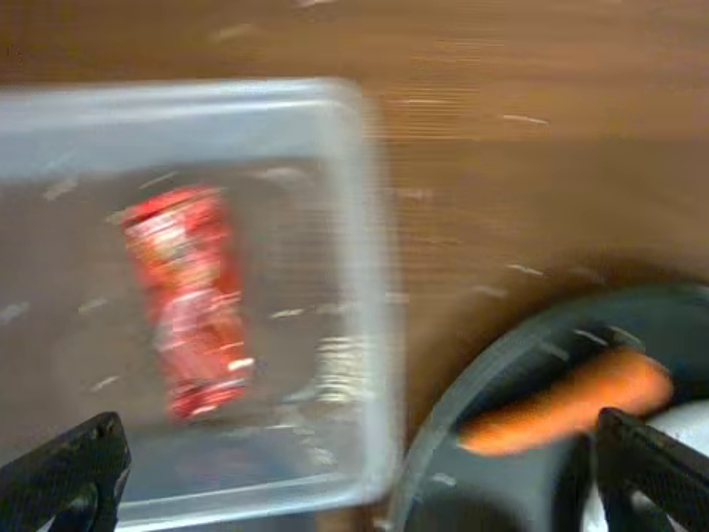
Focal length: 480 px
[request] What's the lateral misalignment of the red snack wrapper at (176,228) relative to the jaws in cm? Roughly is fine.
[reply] left by 11
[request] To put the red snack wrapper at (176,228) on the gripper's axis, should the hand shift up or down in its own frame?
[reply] down
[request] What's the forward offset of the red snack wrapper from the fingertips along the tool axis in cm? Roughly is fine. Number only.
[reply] 20
